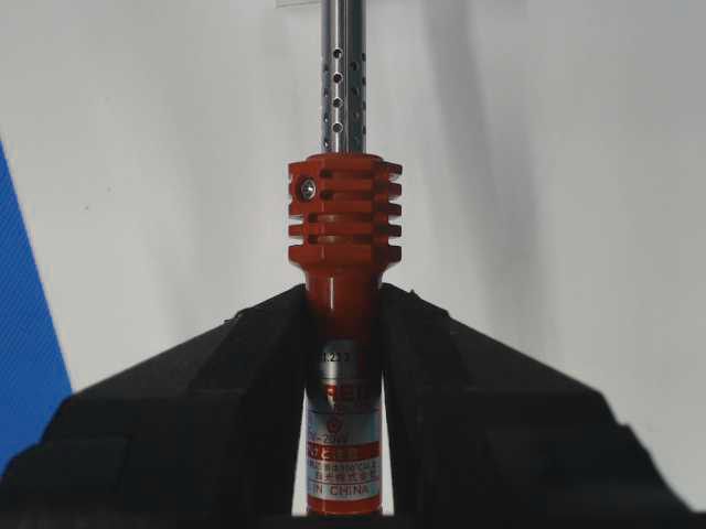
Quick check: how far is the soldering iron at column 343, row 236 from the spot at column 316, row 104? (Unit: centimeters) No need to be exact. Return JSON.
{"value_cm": 8}

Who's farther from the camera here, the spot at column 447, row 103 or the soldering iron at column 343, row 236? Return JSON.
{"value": "spot at column 447, row 103"}

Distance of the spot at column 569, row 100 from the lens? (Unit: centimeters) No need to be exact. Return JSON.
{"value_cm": 22}

